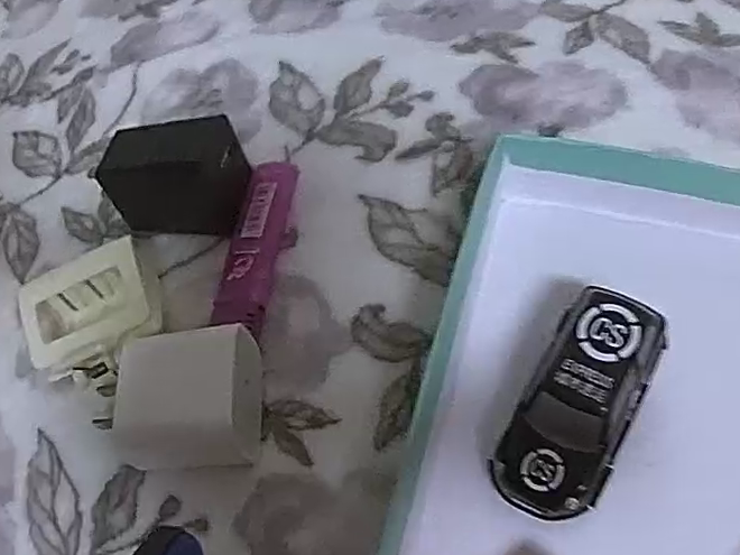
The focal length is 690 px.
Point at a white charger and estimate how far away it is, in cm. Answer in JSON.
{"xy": [191, 399], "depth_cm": 19.7}
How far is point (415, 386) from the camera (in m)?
0.23
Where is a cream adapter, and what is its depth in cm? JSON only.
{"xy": [90, 304], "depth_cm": 21.8}
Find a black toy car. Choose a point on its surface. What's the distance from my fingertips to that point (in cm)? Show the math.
Where the fingertips would meet: at (472, 526), depth ≈ 12.9 cm
Black toy car: at (583, 405), depth ≈ 18.8 cm
Forward = object depth - fingertip depth = 18.8 - 12.9 = 5.9 cm
Right of the fingertips ≈ 3.1 cm
Down from the fingertips ≈ -1.8 cm
Distance = sqrt(forward^2 + right^2 + down^2) = sqrt(5.9^2 + 3.1^2 + (-1.8)^2) = 6.9 cm
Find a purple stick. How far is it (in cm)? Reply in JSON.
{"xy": [258, 248], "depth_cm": 24.2}
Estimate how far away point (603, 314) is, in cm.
19.9
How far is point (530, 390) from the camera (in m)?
0.20
